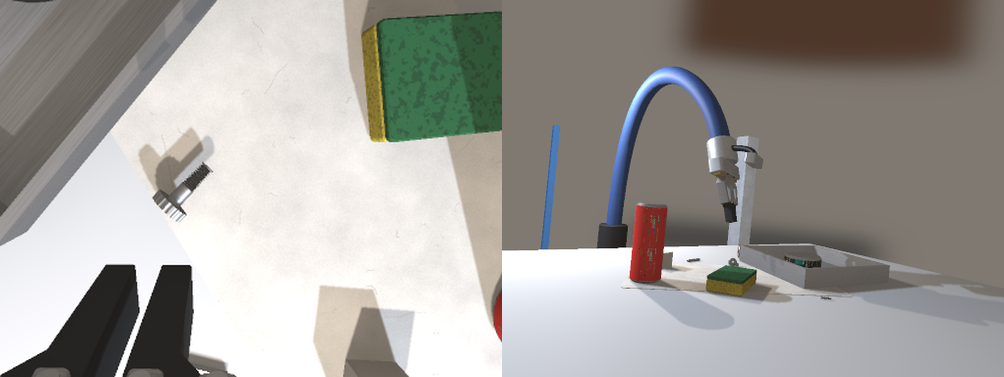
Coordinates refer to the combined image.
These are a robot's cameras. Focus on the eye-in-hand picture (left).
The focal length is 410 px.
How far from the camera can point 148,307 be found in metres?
0.106

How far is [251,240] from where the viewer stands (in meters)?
0.231

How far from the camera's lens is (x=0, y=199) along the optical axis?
0.679 ft

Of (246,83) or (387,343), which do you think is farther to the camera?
(387,343)

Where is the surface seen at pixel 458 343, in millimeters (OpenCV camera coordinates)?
(126, 94, 256)

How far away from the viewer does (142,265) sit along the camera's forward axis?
0.737 ft

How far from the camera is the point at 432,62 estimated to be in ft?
0.679

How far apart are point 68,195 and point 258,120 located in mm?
108

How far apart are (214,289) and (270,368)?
0.057m

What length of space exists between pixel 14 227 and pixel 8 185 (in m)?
0.037

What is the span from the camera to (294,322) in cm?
23.9

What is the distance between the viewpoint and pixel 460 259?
0.250 m

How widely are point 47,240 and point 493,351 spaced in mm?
269

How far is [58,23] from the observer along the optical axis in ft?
0.660

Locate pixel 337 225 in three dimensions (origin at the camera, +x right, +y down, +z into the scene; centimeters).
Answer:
(5.0, 2.1, 23.7)
